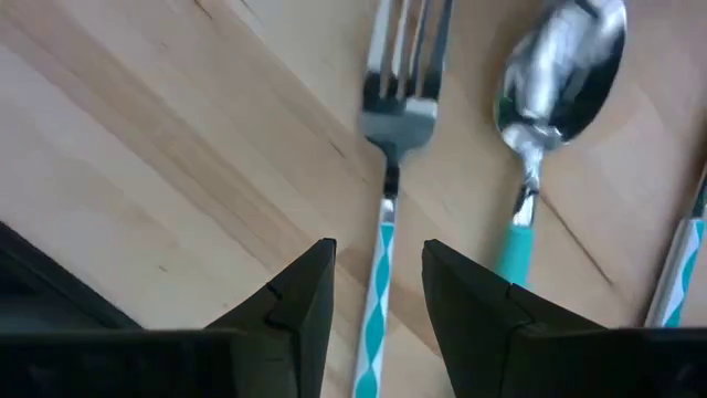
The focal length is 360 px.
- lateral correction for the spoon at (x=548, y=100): right
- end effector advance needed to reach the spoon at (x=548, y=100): 3.1 centimeters
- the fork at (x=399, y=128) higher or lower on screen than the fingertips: higher
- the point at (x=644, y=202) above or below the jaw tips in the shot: above
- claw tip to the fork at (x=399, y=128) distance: 5.3 centimeters
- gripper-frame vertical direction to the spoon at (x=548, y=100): up
